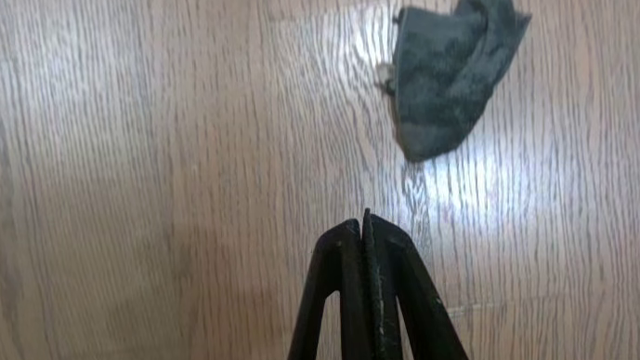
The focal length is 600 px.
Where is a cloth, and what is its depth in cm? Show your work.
Position in the image: (451, 65)
Edges: (426, 9), (482, 114)
Span in the image = √((482 − 426)² + (114 − 9)²) = 119 px
Real span ≈ 10.4 cm
Distance = focal length × real span / span in the image = 600 × 10.4 / 119 = 52.4 cm
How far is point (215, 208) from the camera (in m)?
0.58
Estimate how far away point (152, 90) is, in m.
0.58
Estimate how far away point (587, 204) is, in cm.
56.8
